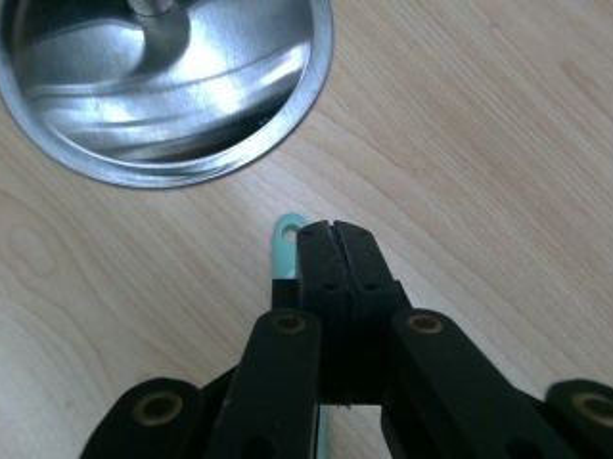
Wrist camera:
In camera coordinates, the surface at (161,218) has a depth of 165 millimetres.
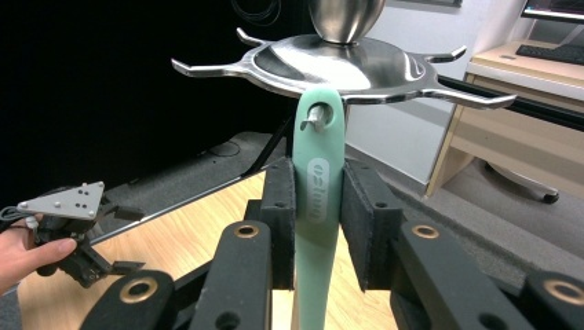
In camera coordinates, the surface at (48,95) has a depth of 1067 millimetres.
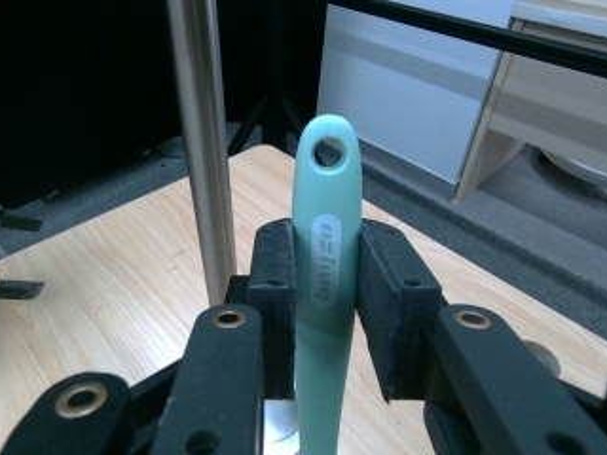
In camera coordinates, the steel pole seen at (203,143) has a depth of 165 millimetres.
